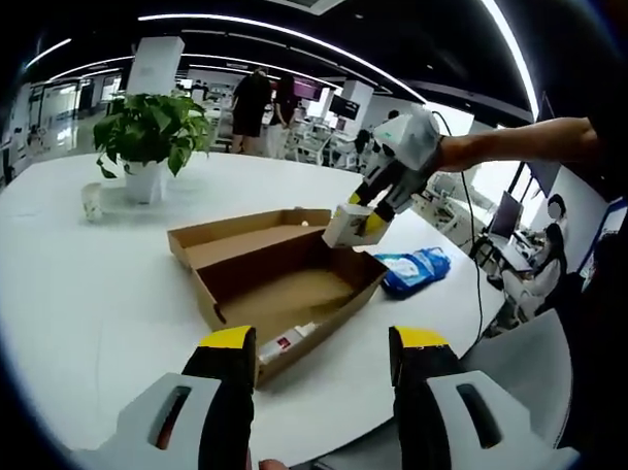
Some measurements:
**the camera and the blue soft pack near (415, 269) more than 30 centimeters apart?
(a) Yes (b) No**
a

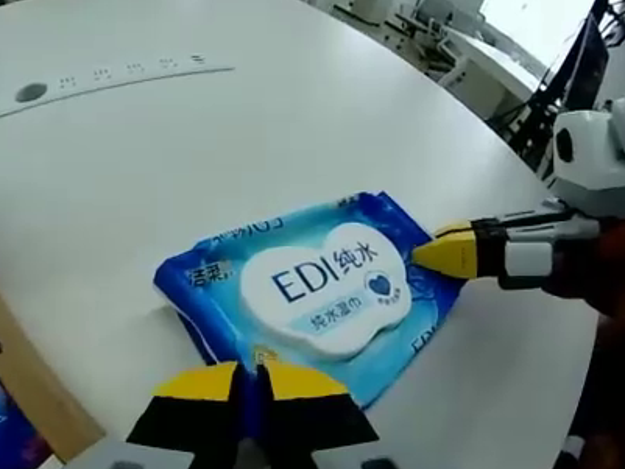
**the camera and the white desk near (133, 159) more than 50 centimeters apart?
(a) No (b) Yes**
a

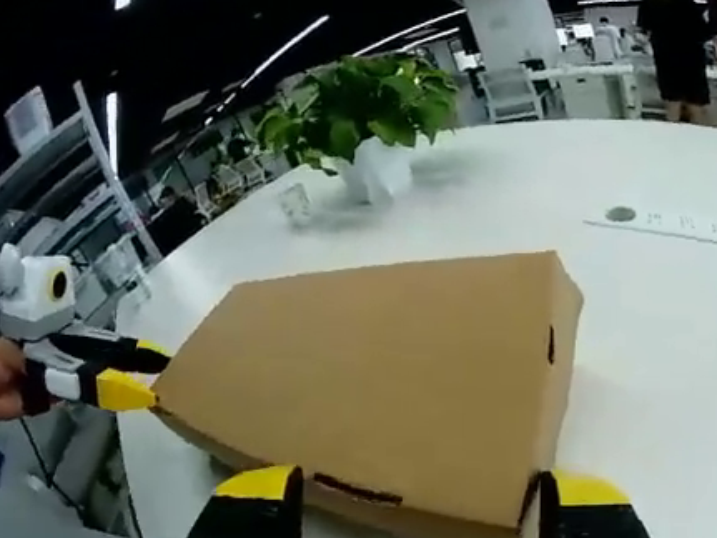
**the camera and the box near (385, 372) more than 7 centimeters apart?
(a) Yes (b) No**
a

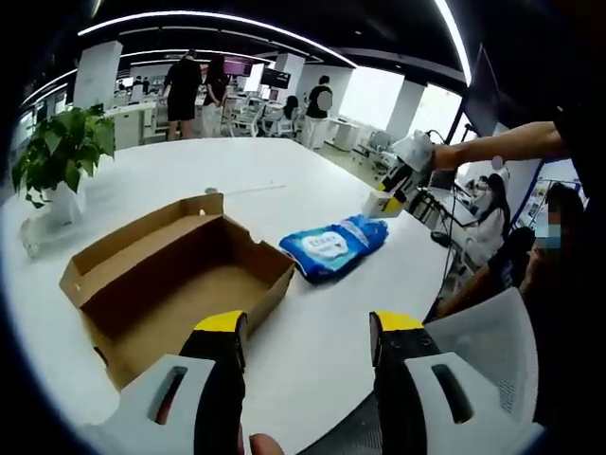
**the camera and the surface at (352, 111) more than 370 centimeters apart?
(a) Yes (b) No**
a

